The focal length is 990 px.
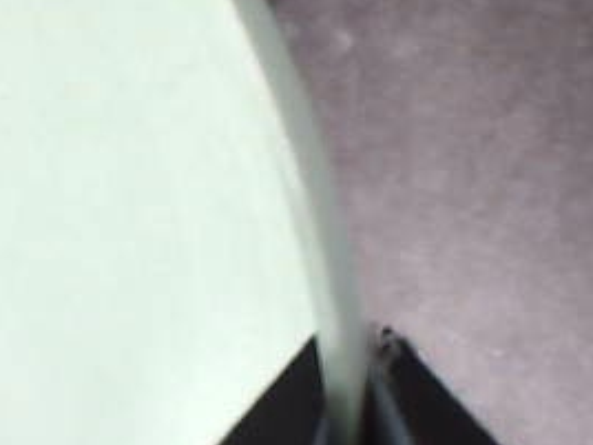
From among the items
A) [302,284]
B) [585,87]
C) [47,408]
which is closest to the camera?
[302,284]

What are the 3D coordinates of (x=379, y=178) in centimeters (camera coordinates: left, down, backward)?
(-3.0, -1.6, -36.5)

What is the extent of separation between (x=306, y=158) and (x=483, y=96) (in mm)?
246

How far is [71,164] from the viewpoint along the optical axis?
16.9cm

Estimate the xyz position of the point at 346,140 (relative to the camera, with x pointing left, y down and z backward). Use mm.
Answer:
(-19, -31, -371)

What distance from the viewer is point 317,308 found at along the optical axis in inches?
4.53

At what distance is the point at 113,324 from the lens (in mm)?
174

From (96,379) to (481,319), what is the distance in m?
0.196

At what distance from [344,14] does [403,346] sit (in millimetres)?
260

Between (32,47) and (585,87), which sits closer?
(32,47)

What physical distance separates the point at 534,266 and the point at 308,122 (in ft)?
0.796

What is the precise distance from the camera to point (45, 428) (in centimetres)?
19.1

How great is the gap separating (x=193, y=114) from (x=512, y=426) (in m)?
0.231

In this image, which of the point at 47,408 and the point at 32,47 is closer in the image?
the point at 32,47

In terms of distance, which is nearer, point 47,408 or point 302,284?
point 302,284

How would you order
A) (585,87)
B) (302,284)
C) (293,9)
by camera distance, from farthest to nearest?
1. (293,9)
2. (585,87)
3. (302,284)

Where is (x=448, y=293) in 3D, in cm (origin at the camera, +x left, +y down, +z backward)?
(-5.4, 2.5, -35.4)

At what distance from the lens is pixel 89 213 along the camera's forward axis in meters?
0.169

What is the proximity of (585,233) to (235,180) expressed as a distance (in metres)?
0.209

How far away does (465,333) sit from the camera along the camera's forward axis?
0.351m

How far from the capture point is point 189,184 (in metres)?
0.154

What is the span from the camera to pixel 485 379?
0.348m

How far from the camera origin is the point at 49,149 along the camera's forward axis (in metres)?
0.171
